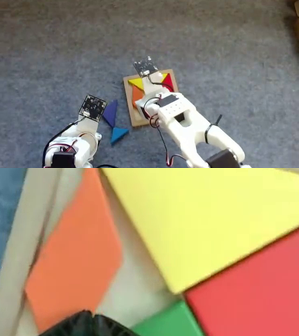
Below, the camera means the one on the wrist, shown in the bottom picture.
<question>Determine whether the orange parallelogram at 75,258 is narrower than 0.5 inches.</question>
<answer>nope</answer>
<question>Figure out the length of the orange parallelogram at 75,258.</question>
<answer>Approximately 2.0 inches.</answer>
<question>What depth would a depth sensor at the camera report for the yellow triangle at 196,197?</question>
<answer>Estimated at 4.8 inches.</answer>
